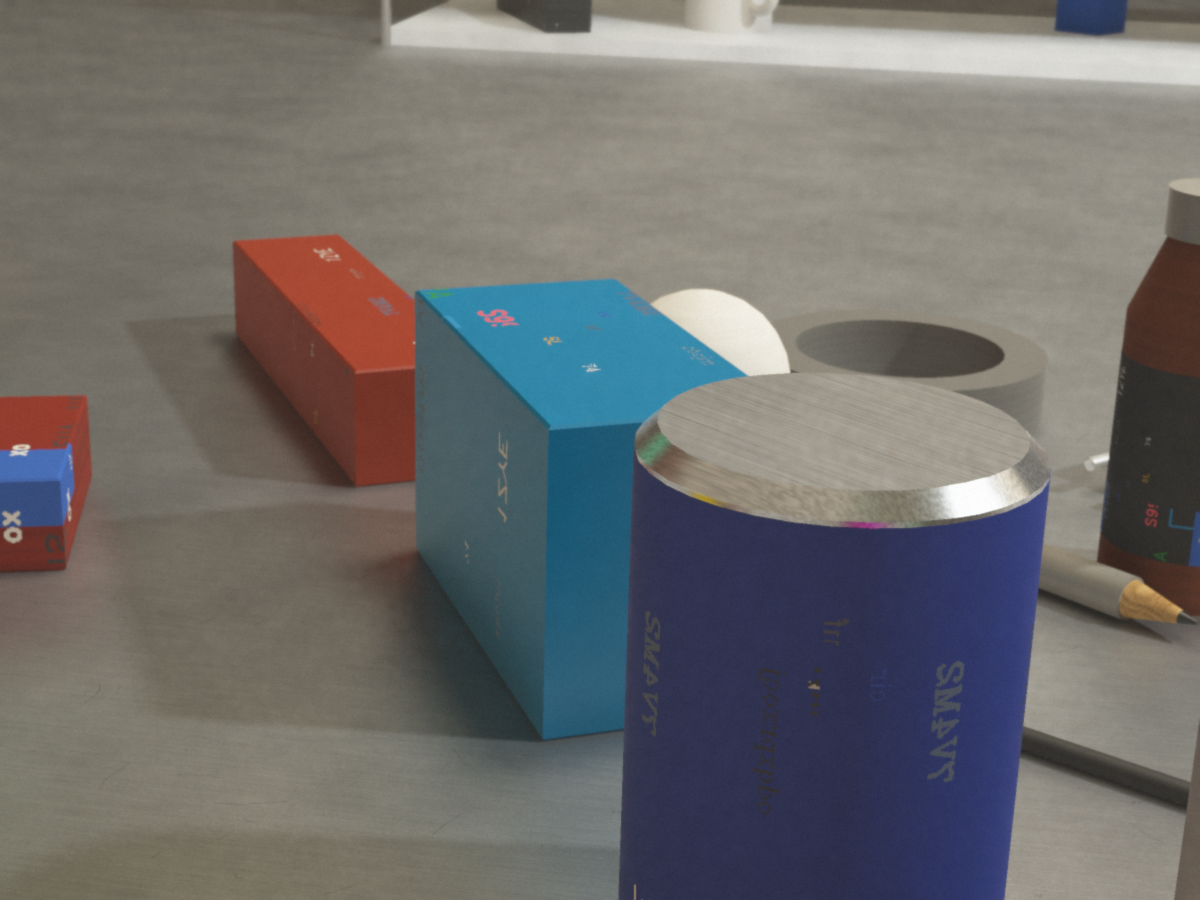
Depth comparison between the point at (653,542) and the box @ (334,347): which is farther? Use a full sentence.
Between the point at (653,542) and the box @ (334,347), the more distant from the lens is the box @ (334,347).
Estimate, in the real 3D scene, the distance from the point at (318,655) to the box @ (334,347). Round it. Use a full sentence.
Between the point at (318,655) and the box @ (334,347), the distance is 16 centimetres.
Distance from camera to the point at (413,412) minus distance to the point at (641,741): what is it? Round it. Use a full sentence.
Seen from the camera, the point at (413,412) lies further off than the point at (641,741) by about 27 centimetres.
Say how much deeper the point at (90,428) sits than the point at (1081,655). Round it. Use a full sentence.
The difference in camera distance, the point at (90,428) minus the point at (1081,655), is 16 centimetres.
